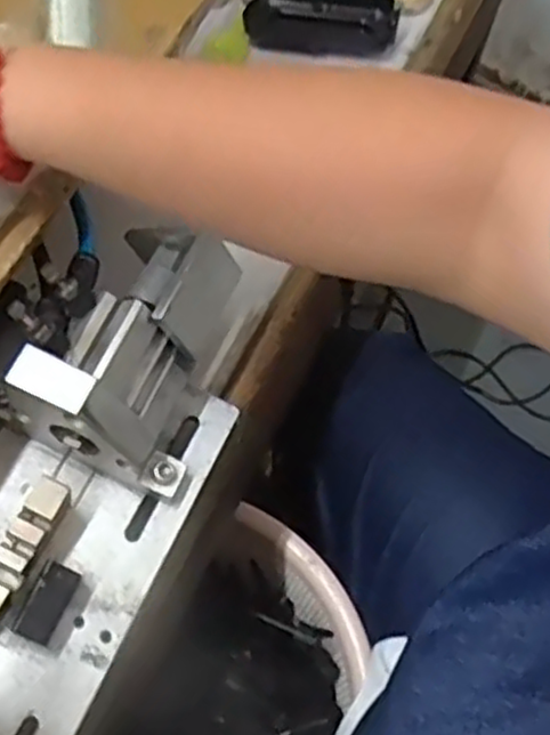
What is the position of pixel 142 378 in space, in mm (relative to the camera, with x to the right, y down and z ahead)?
(-64, 5, 390)

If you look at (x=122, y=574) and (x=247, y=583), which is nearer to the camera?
(x=122, y=574)

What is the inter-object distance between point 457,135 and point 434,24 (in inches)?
14.61

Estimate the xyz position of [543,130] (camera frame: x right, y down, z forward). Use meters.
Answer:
(0.104, -0.092, 0.325)

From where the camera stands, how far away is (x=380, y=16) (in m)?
0.614

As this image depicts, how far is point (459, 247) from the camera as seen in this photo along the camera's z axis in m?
0.331

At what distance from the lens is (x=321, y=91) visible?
0.322 meters

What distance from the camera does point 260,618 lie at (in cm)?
60.0

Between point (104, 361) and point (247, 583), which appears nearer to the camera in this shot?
point (104, 361)

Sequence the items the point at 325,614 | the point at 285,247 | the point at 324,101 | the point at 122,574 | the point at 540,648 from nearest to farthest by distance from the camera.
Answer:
the point at 540,648 < the point at 324,101 < the point at 285,247 < the point at 122,574 < the point at 325,614

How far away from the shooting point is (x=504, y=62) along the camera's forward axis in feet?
4.777

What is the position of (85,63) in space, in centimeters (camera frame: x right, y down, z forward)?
(-7.5, -11.9, 32.2)

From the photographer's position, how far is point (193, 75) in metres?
0.321

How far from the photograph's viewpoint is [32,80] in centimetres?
31.7

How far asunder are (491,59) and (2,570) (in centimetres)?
136.8

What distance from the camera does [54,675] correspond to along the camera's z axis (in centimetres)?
37.0

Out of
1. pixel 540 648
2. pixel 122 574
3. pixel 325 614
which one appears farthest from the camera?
pixel 325 614

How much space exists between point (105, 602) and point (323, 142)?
238 millimetres

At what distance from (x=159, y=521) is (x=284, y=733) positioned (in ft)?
0.741

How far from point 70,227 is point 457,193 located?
0.670ft

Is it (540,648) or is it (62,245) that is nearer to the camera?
(540,648)

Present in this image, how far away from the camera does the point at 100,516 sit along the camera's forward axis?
15.93 inches

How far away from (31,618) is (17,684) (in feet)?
0.110
